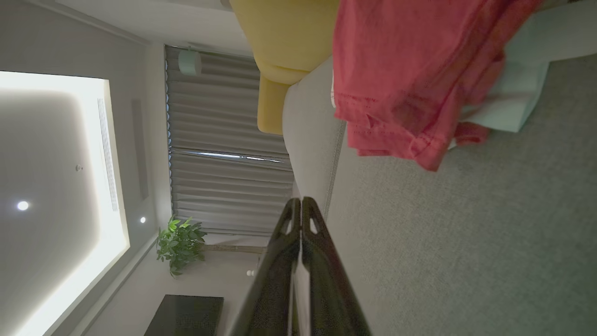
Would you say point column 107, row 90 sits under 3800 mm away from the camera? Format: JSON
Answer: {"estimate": true}
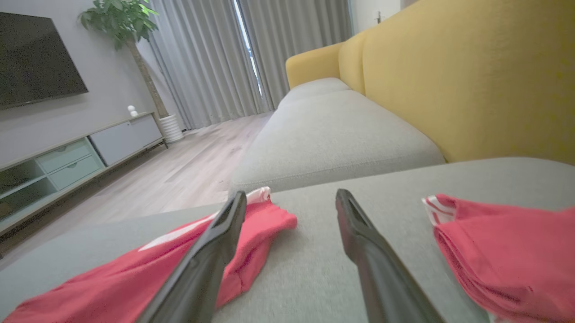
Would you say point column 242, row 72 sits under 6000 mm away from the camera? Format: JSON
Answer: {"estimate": true}
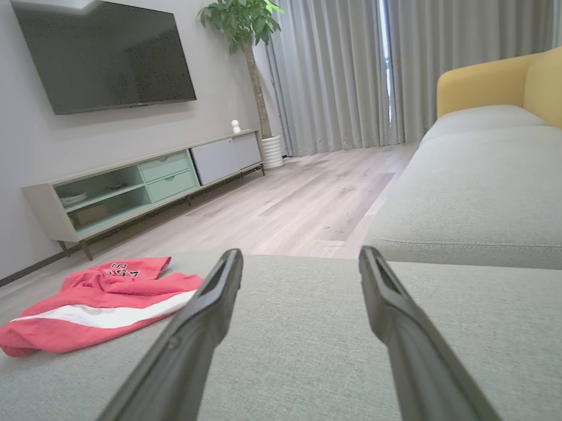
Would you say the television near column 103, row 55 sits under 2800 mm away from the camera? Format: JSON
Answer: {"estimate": true}
